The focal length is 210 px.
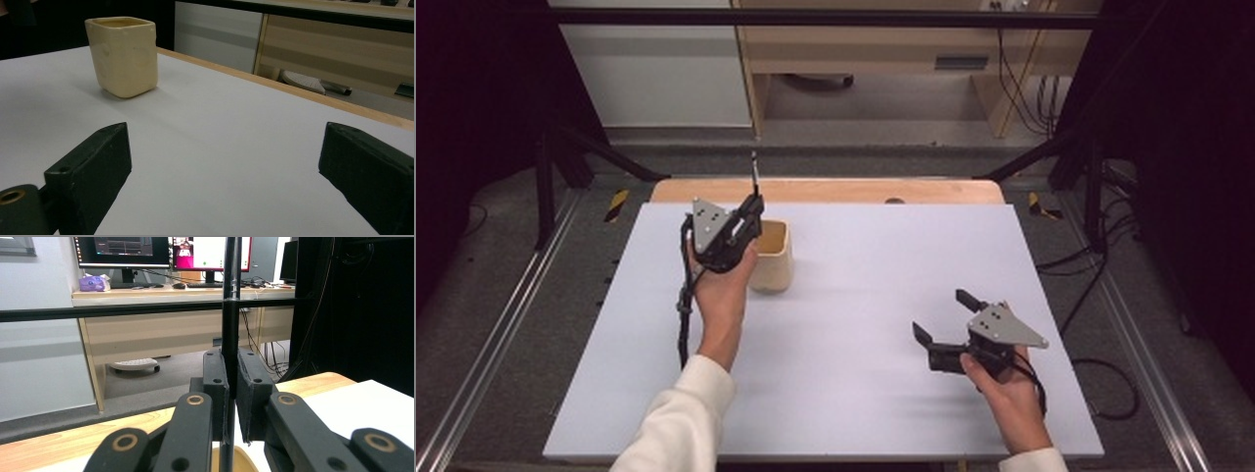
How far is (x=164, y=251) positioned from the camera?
152.1cm

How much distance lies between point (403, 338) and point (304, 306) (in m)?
0.513

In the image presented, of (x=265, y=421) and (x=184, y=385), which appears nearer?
(x=265, y=421)

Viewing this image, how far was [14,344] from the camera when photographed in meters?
1.057

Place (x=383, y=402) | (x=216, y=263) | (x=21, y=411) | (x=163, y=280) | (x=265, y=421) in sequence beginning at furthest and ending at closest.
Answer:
(x=163, y=280), (x=216, y=263), (x=21, y=411), (x=383, y=402), (x=265, y=421)

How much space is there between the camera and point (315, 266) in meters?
1.249

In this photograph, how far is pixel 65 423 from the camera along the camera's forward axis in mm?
1199

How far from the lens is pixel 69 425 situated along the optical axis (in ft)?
3.902

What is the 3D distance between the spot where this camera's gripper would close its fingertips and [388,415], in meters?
0.437

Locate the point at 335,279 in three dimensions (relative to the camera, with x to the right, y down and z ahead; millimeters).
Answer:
(758, -442, 1247)

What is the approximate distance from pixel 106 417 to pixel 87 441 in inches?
42.32

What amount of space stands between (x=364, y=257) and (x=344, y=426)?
1209mm

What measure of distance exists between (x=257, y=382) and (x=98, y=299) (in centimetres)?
121.6

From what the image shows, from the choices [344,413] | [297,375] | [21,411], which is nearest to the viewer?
[344,413]

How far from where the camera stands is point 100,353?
125.8 centimetres

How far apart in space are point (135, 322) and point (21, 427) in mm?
838

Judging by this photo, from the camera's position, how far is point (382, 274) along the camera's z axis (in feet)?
3.677

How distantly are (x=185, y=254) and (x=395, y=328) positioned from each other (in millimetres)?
1372

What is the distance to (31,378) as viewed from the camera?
1139 mm

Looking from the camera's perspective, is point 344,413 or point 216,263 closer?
point 344,413

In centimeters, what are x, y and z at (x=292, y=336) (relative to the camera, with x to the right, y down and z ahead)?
(56.4, -11.9, 140.8)

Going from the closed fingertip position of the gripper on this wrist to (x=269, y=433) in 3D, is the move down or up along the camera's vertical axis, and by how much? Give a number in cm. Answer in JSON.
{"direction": "down", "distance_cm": 2.0}

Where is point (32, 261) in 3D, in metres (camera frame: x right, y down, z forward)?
(-0.804, -0.428, 0.968)

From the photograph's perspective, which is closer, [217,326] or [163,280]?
[217,326]

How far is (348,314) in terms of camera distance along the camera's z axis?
4.308ft

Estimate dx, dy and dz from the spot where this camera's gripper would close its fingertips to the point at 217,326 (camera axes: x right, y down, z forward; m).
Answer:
(0.057, -0.200, 1.362)

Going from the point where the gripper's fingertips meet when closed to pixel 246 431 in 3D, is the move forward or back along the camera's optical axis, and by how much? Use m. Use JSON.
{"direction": "back", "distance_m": 0.032}
